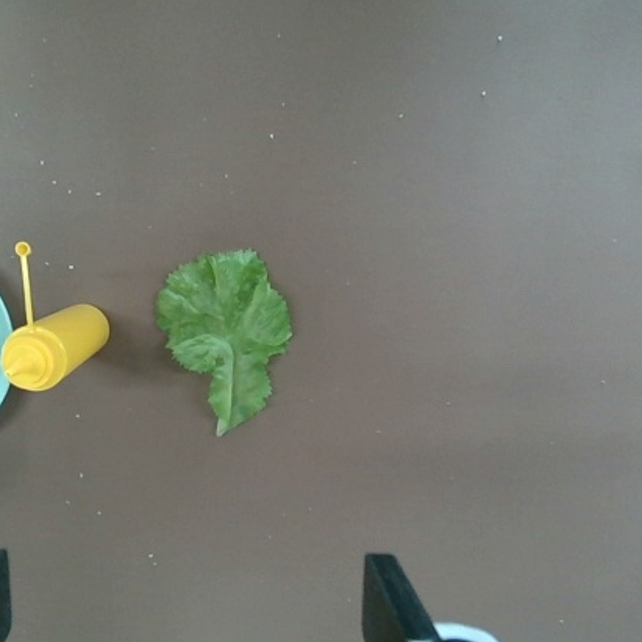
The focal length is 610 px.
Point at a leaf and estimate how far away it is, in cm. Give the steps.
Position in the image: (222, 317)
Opposite edges: (191, 262), (268, 396)
Span in pixels = √((268 - 191)² + (396 - 262)²) = 155 px
Physical span ≈ 14.2 cm
Depth = focal length × physical span / span in pixels = 610 × 14.2 / 155 = 55.9 cm
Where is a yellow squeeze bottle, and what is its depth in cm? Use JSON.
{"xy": [46, 349], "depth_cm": 41.8}
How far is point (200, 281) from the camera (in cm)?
54.7
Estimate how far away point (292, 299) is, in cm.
55.4
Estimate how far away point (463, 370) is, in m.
0.560
